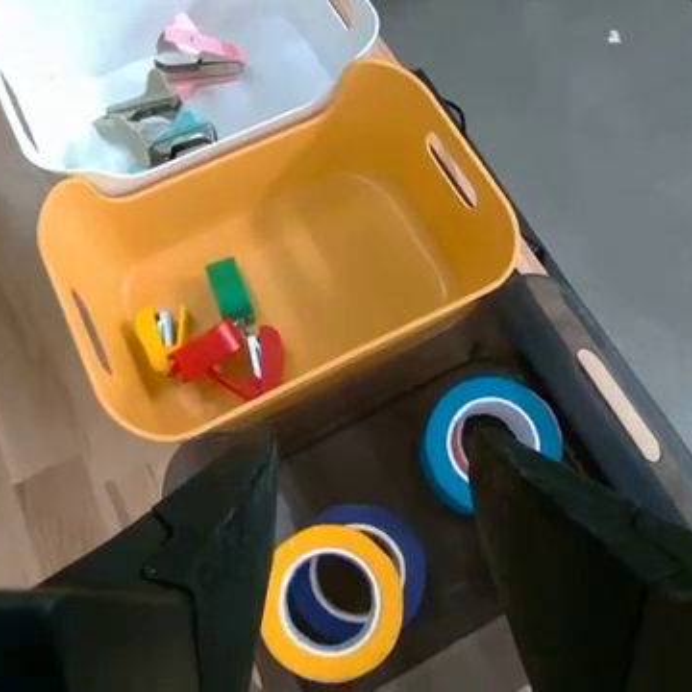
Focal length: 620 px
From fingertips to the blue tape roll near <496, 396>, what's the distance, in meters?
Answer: ~0.190 m
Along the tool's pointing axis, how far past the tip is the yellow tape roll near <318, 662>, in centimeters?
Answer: ~9.1 cm
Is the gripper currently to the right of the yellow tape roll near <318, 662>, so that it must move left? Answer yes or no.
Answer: Yes
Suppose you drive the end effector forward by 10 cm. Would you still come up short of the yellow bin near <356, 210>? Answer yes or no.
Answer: Yes
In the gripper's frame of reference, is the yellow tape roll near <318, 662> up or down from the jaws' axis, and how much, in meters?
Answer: Down by 0.150 m
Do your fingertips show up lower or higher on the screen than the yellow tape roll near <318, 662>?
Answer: Higher
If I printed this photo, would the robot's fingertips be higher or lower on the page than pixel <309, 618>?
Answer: Higher
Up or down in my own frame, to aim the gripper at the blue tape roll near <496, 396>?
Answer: Down
